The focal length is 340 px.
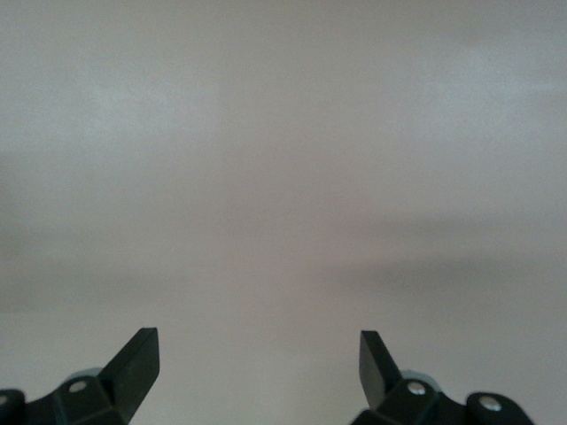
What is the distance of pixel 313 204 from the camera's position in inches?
19.96

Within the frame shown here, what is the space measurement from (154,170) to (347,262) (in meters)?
0.32

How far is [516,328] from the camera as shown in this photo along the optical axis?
543 millimetres

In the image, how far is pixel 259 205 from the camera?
0.51 metres

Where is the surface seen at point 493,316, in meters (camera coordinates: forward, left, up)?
(0.540, -0.329, -0.163)

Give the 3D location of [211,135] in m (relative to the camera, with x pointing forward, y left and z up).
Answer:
(0.489, 0.106, 0.113)

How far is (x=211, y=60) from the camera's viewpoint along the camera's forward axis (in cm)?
47.1

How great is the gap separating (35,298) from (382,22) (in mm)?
660

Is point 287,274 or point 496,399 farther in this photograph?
point 287,274

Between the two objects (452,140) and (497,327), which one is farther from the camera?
(497,327)

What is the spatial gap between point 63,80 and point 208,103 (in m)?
0.20

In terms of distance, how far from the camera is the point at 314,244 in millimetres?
518

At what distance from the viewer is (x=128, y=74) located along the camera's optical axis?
47.4cm

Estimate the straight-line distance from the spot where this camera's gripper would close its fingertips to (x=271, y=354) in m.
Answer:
0.42

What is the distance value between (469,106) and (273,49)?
0.29 meters

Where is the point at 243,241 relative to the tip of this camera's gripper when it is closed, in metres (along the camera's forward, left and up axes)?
(0.353, 0.053, 0.019)

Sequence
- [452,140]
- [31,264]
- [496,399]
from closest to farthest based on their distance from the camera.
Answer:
1. [496,399]
2. [452,140]
3. [31,264]

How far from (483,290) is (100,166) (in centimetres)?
61.0

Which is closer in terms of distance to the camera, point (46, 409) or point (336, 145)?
point (46, 409)

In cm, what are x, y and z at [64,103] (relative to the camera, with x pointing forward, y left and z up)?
(48.0, 31.4, 15.7)

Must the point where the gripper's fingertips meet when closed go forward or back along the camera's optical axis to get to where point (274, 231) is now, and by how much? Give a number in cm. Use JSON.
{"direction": "forward", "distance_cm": 35.1}

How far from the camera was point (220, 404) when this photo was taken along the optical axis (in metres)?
0.57

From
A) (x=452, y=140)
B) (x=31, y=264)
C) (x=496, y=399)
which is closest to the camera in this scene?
(x=496, y=399)

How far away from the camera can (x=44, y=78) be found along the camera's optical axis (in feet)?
1.56

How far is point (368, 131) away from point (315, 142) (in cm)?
7.6

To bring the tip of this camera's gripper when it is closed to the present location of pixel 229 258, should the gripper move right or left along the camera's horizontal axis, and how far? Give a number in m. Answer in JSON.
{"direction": "left", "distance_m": 0.074}

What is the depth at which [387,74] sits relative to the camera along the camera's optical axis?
47.4 cm
